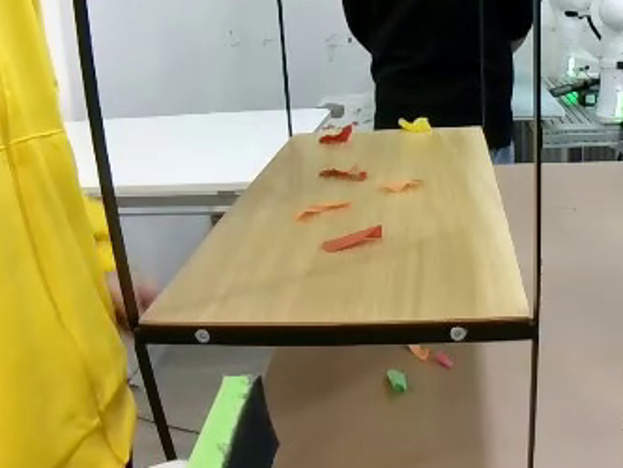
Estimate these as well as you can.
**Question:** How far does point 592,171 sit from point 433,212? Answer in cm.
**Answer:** About 64.8 centimeters, straight-line.

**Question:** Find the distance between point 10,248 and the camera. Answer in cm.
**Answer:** About 50.4 centimeters.

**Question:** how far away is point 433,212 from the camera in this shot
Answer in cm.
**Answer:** Roughly 44.8 centimeters.

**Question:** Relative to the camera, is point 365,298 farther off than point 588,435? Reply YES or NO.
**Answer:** NO

